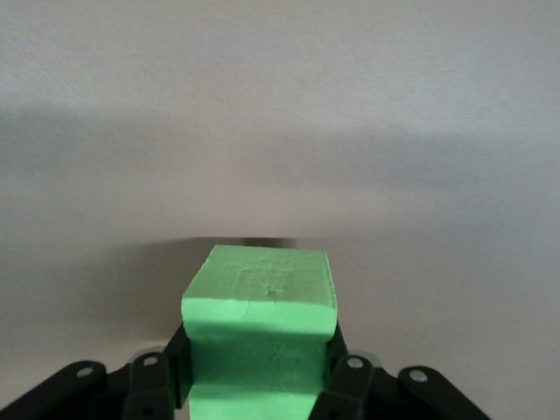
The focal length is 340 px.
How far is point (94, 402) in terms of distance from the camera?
102 millimetres

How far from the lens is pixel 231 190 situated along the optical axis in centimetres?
19.5

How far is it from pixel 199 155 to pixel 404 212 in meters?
0.131

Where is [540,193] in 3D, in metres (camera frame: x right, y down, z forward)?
(0.177, -0.014, 0.231)

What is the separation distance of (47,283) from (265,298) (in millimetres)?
143

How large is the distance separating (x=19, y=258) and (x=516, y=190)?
0.309m

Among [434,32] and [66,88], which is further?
[434,32]

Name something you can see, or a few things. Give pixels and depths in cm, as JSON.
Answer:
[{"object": "green block", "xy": [259, 306], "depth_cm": 12.6}]

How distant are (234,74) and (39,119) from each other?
0.101 meters

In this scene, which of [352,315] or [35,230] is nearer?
[35,230]

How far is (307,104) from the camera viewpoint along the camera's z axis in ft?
0.623

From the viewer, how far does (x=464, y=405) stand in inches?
3.65

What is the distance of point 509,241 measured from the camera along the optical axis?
237 millimetres

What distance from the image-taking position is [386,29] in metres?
0.187

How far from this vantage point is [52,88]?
16.8 cm

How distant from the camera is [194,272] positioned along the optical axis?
204 millimetres

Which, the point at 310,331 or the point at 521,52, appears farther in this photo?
the point at 521,52

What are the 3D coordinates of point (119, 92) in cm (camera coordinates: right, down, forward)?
(-8.4, -6.2, 17.3)
